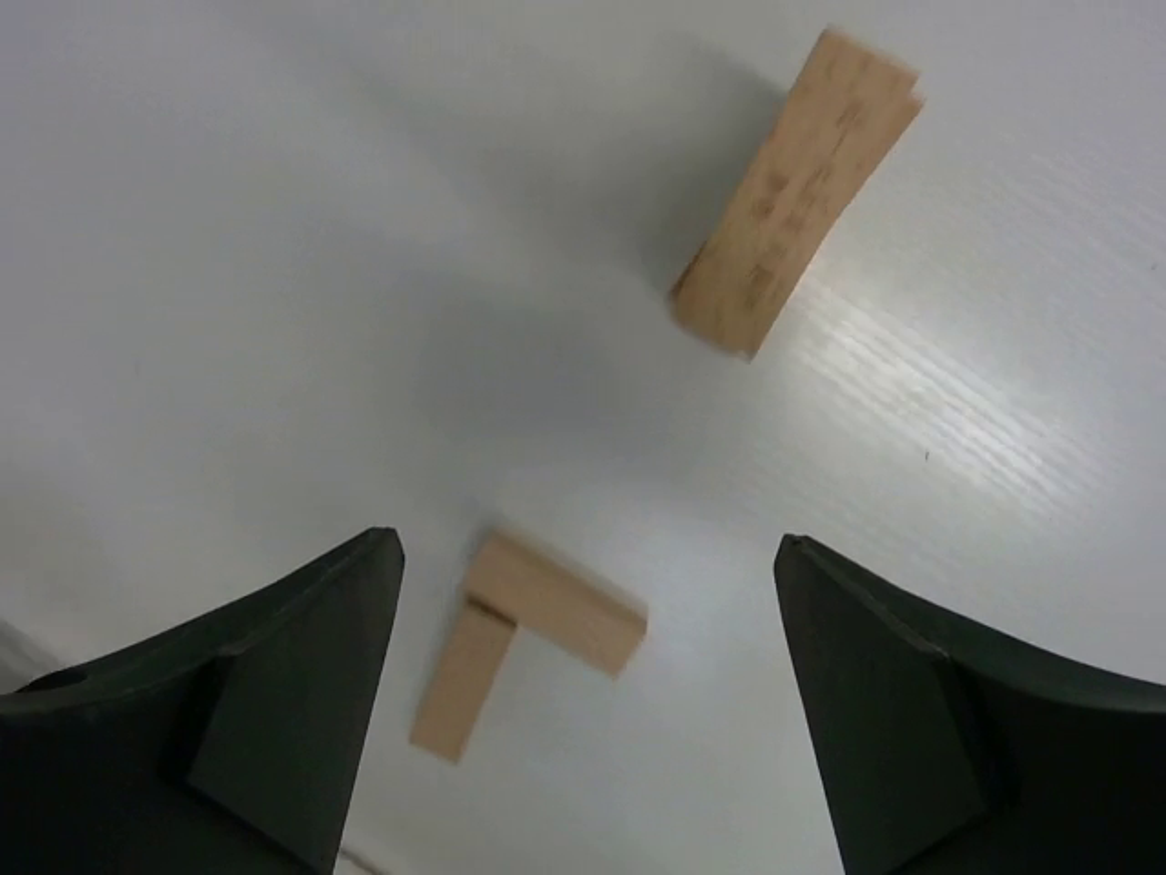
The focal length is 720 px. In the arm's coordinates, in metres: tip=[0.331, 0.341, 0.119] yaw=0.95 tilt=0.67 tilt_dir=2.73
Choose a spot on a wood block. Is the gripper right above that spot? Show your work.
Wood block: pixel (851, 104)
Where the gripper would land: (643, 434)
Offset right in the image ~ 0.057 m
Offset up in the image ~ 0.095 m
Image right, in the arm's axes = (cos(yaw), sin(yaw)) = (cos(0.95), sin(0.95)) = (0.582, 0.813)
Image up, in the arm's axes = (-sin(yaw), cos(yaw)) = (-0.813, 0.582)
Move = offset right * image right + offset up * image up = 0.057 * (0.582, 0.813) + 0.095 * (-0.813, 0.582) = (-0.044, 0.102) m
New position = tip + move = (0.331, 0.341) + (-0.044, 0.102) = (0.287, 0.443) m
Distance to move = sqrt((-0.044)**2 + 0.102**2) = 0.111 m
Lined up (within 0.02 m)? 0.111 >= 0.02, so no
